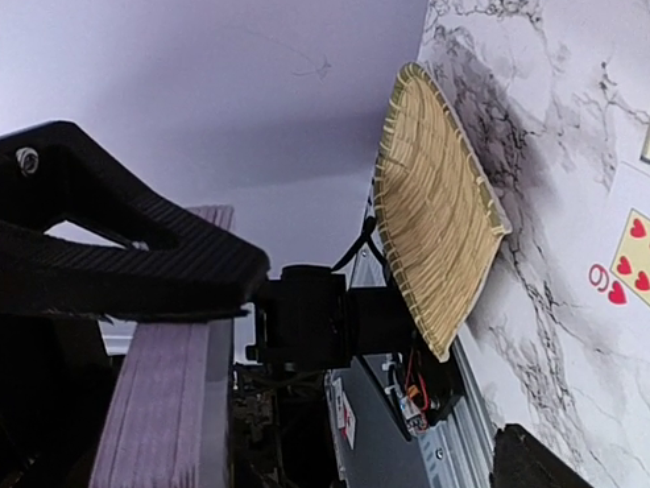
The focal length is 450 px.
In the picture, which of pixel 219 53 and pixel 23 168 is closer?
pixel 23 168

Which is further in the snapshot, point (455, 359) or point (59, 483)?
point (455, 359)

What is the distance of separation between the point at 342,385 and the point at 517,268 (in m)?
0.544

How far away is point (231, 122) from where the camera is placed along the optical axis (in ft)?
1.633

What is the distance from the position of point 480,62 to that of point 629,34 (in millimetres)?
144

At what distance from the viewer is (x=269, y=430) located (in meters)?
3.049

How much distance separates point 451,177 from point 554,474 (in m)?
0.280

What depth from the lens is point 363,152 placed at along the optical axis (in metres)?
0.544

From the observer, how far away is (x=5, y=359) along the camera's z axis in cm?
9.9

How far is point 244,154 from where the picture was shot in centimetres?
52.9

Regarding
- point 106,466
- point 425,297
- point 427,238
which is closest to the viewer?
point 106,466

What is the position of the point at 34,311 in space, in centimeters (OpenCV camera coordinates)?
(-4.8, 1.2, 6.4)

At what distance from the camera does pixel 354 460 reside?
25.95 inches

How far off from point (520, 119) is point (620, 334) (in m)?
0.140

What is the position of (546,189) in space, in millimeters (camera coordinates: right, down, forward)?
(121, -29, 227)

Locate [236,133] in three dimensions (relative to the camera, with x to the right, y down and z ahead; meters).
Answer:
(-0.102, -0.127, 0.508)

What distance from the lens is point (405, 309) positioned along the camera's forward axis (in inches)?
15.24

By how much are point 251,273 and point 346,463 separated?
751mm

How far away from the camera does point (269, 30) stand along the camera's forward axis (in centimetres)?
42.8

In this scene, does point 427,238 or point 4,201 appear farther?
point 427,238

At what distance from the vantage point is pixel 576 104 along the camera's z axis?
0.645 feet

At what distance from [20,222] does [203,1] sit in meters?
0.391

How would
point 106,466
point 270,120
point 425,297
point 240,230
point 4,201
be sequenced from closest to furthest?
1. point 106,466
2. point 4,201
3. point 425,297
4. point 270,120
5. point 240,230
